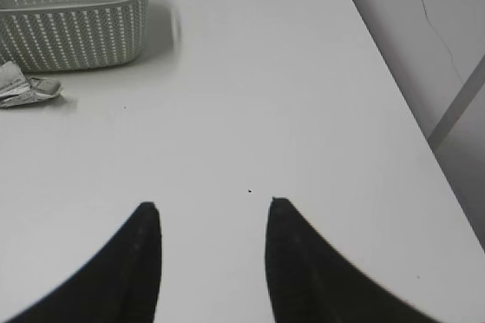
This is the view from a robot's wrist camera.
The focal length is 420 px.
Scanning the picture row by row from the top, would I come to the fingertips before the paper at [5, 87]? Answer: no
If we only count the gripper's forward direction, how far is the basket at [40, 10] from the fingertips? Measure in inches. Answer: about 12.6in
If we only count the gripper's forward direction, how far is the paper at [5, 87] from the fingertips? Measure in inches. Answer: about 12.9in
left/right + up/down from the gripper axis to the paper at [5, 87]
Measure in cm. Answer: left 20.9cm, down 5.5cm
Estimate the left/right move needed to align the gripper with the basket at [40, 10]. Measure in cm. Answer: left 15.8cm
